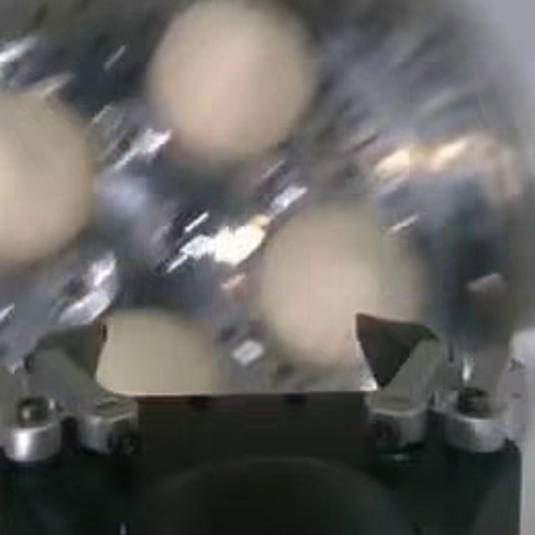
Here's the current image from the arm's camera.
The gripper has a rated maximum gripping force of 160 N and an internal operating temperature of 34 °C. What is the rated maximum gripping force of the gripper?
The rated maximum gripping force of the gripper is 160 N.
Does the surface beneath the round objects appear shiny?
Yes, the surface appears shiny.
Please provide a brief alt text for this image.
A robotic gripper facing pale, round objects on a shiny metallic-looking surface.
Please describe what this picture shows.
The picture shows a blurred view of several pale, round objects on a shiny, silvery surface, with a black and metallic gripper in the foreground.
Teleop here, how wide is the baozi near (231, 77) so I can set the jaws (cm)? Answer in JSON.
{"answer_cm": 7.7}
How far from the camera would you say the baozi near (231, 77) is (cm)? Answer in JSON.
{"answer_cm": 31.1}
